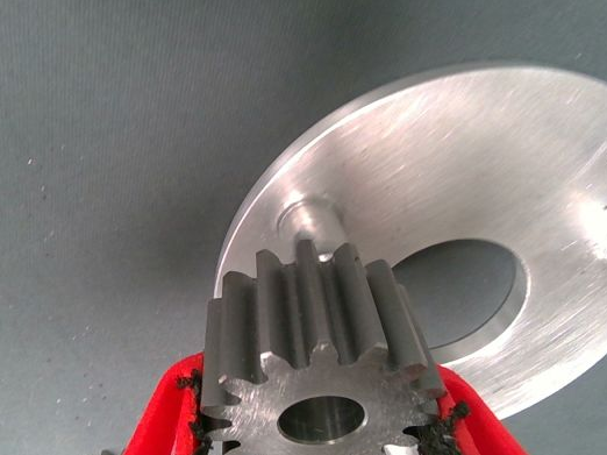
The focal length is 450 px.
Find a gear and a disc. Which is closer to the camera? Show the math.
Gear: at (321, 369), depth ≈ 6.8 cm
Disc: at (507, 156), depth ≈ 10.7 cm
Compare the depths: 6.8 < 10.7
Closer: gear
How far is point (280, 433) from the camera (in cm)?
7.9
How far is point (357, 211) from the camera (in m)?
0.11
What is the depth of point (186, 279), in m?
0.13
